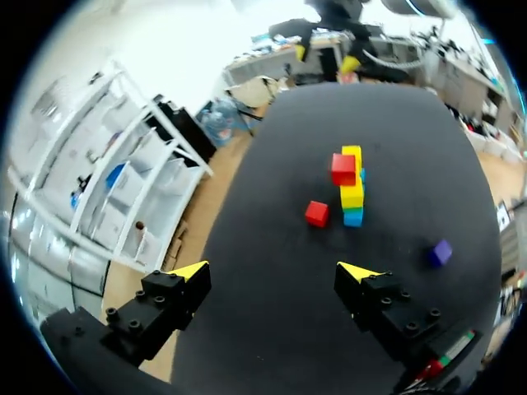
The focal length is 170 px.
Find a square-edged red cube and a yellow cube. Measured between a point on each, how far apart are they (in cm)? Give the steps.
Square-edged red cube: at (317, 213), depth ≈ 27.2 cm
Yellow cube: at (352, 195), depth ≈ 20.3 cm
Gap in the image plane ≈ 3.9 cm
Depth gap = 27.2 − 20.3 = 6.9 cm
Total distance = √(gap in the image plane² + depth gap²) = √(3.9² + 6.9²) = 7.9 cm
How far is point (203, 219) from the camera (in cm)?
140.9
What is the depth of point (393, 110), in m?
0.368
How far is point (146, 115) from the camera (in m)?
1.146
